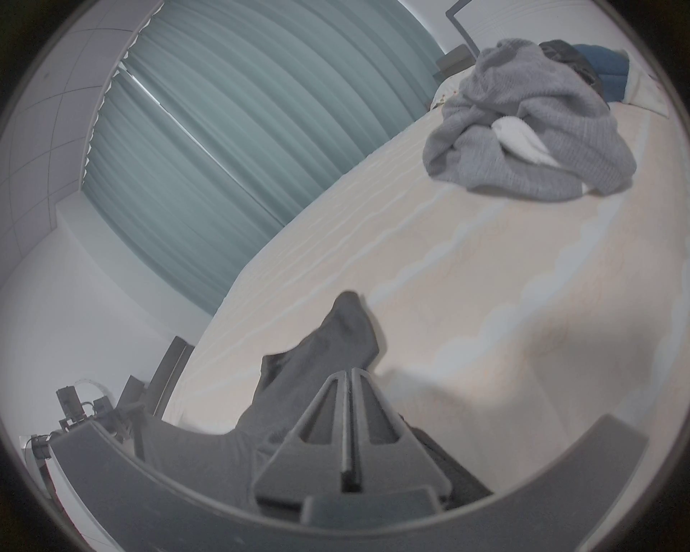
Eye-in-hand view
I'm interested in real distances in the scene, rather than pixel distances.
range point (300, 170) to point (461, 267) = 132.5 centimetres
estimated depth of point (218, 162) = 106.2 centimetres
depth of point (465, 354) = 8.0 centimetres
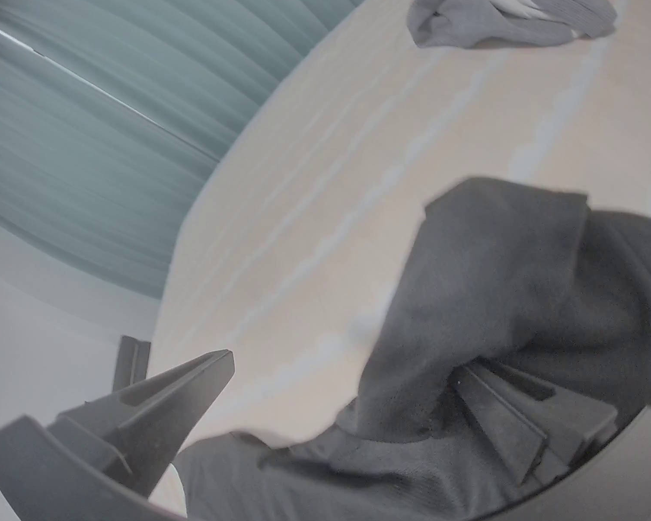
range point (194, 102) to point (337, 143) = 124.7 centimetres
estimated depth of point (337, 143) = 23.4 centimetres
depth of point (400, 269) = 13.2 centimetres
